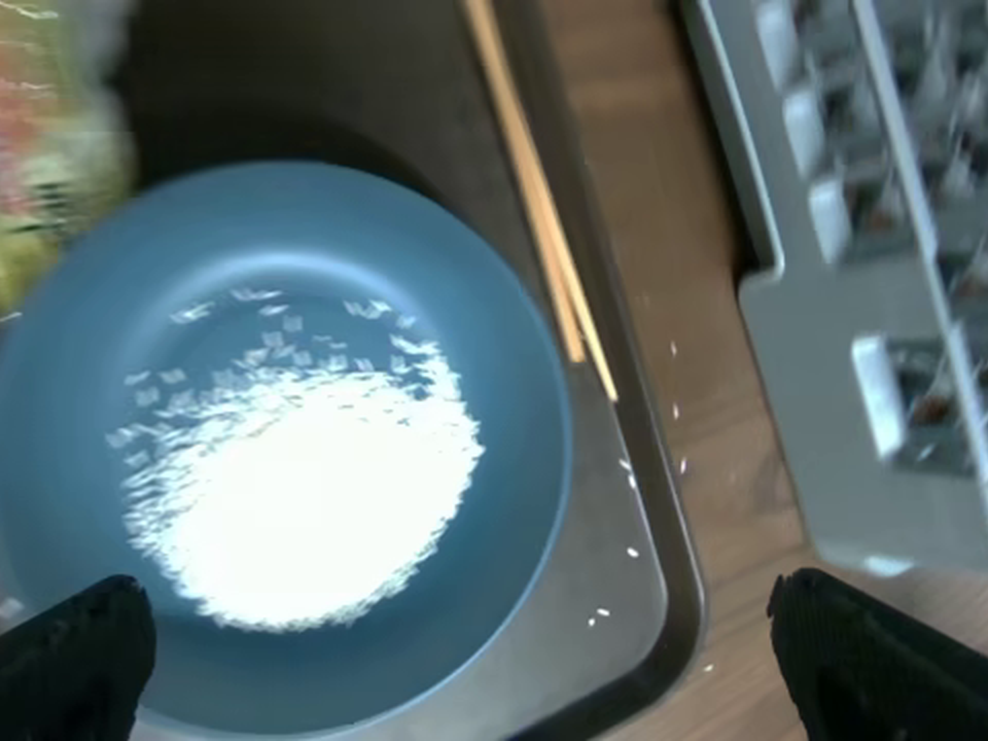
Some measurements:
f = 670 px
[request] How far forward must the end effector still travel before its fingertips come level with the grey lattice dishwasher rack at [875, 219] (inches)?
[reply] 8.2 inches
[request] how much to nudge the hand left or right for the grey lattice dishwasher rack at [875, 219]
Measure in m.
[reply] Right: 0.175 meters
